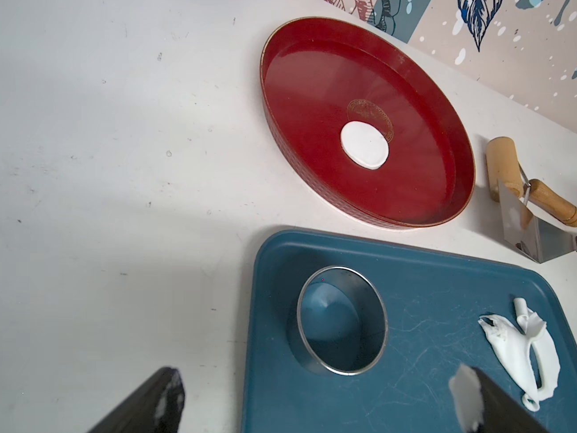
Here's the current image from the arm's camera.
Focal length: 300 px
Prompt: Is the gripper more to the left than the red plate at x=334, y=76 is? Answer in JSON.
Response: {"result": true}

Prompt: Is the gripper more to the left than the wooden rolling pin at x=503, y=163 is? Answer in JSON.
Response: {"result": true}

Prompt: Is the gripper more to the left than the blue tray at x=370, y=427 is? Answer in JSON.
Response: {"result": true}

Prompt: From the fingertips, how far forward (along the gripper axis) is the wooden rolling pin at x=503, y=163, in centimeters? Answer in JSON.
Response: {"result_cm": 34.7}

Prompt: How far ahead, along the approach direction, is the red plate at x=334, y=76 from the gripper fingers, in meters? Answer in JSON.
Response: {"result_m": 0.369}

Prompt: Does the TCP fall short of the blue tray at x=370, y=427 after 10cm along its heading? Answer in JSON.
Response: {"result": false}

